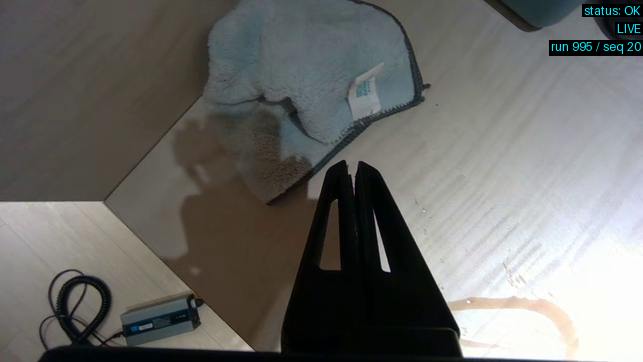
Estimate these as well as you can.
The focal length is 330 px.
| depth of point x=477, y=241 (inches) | 9.3 |
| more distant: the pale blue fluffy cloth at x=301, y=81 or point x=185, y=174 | point x=185, y=174 |
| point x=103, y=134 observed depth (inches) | 7.6 |
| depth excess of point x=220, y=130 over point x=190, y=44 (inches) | 1.5 |
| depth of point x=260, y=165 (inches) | 8.9 |
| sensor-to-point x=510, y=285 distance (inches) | 9.2 |
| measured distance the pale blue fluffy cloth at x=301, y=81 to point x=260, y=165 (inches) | 2.7 |
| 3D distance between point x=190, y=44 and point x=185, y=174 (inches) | 3.7 |
